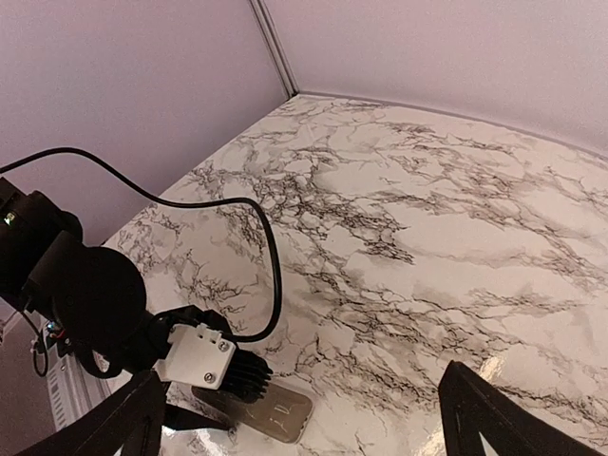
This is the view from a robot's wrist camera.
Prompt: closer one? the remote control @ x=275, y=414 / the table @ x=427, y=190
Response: remote control

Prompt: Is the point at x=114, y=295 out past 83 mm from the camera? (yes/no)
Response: yes

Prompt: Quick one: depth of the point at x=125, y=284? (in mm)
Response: 170

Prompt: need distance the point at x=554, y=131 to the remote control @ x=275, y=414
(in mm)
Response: 577

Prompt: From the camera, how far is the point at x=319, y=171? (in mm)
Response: 540

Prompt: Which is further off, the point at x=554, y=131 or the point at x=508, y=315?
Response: point at x=554, y=131

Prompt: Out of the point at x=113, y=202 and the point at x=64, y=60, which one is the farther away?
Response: point at x=113, y=202

